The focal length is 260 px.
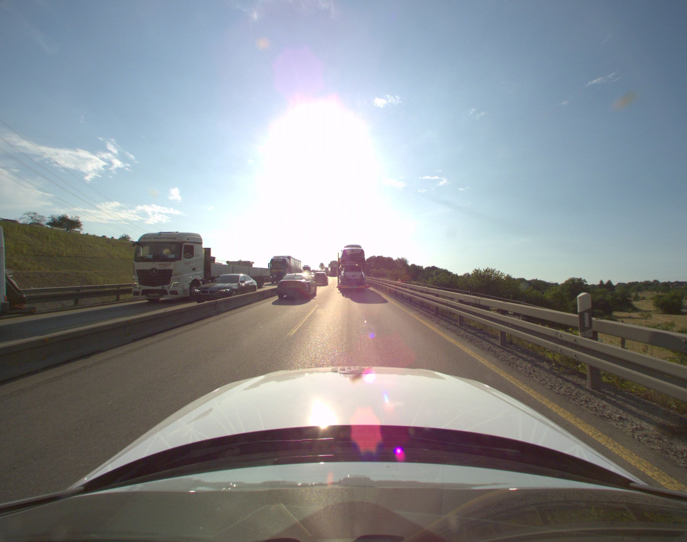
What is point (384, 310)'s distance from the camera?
34.0ft

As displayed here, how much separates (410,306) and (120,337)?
9.64 metres

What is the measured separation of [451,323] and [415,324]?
3.48ft

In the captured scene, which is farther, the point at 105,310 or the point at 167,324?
the point at 105,310

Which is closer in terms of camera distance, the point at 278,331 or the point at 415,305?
the point at 278,331

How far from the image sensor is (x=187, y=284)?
13312 mm

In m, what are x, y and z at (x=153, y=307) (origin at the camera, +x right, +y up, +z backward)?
(-8.47, -1.66, -11.20)

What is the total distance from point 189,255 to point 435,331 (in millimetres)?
13095

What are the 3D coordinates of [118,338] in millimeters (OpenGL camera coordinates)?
(-4825, -1435, -5401)

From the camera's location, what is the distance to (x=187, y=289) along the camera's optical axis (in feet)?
43.7

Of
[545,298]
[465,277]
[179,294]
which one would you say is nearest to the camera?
[179,294]

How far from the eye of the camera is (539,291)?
47.1 meters

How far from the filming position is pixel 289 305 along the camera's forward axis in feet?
38.3

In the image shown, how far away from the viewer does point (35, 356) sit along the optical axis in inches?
158

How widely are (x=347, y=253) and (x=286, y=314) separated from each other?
1058cm

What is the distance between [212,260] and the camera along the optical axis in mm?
16047

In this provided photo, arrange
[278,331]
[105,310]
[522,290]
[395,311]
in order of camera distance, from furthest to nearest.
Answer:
[522,290], [105,310], [395,311], [278,331]

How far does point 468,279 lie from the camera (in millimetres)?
57909

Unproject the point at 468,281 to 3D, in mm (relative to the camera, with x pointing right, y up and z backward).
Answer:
(27627, -2682, -58880)

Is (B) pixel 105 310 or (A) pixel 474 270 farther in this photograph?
(A) pixel 474 270

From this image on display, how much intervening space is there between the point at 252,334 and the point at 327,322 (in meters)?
2.25

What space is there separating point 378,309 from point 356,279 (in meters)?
9.27

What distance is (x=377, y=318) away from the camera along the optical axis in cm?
840
